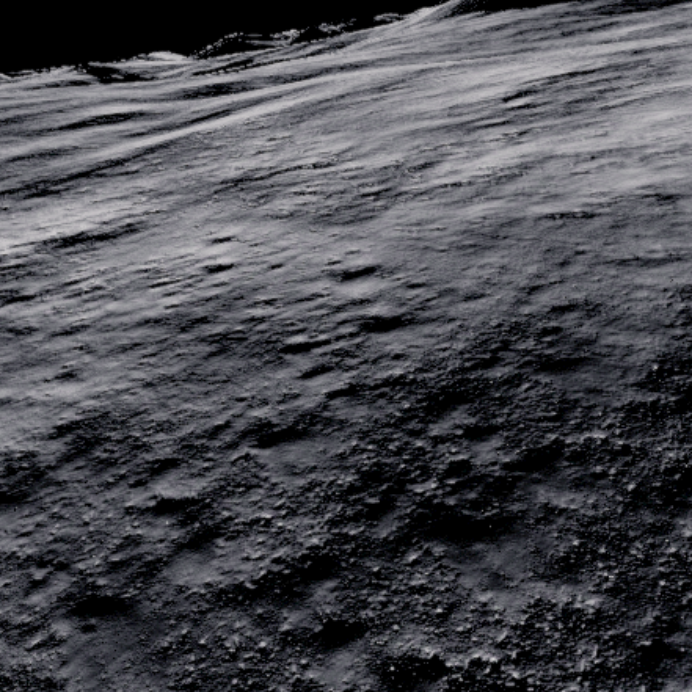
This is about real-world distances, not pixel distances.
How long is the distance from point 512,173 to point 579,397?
12.3m

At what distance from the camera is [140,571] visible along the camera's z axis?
8.06 m

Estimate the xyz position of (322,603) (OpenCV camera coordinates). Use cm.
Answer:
(-34, 374, 706)

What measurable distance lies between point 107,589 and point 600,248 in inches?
519

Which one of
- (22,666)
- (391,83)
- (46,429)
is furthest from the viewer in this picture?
(391,83)

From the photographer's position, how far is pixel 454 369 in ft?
34.4

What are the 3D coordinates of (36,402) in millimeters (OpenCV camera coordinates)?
(-7823, 1458, 12824)

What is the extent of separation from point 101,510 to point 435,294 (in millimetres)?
9012

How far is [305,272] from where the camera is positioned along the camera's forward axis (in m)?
16.0

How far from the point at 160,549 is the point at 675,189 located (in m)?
16.3

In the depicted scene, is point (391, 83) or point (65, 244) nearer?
point (65, 244)

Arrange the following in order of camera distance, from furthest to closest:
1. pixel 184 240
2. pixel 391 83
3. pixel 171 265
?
pixel 391 83, pixel 184 240, pixel 171 265

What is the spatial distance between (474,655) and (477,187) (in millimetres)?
16014

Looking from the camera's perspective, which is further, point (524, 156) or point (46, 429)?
point (524, 156)

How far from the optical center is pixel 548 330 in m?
10.8

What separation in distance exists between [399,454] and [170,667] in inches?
189

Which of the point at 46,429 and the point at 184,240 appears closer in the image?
the point at 46,429

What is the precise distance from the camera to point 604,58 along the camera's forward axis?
127 ft

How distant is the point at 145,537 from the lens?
8608 mm

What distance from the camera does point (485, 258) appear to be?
14.0 meters

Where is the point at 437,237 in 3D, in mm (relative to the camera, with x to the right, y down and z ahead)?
(2834, -3319, 15765)

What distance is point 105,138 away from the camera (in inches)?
2240

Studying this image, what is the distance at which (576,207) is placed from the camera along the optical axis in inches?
597
